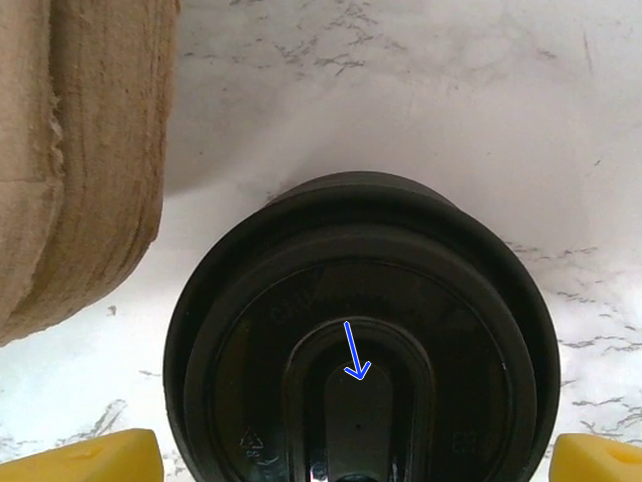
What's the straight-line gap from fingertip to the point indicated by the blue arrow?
1.5 centimeters
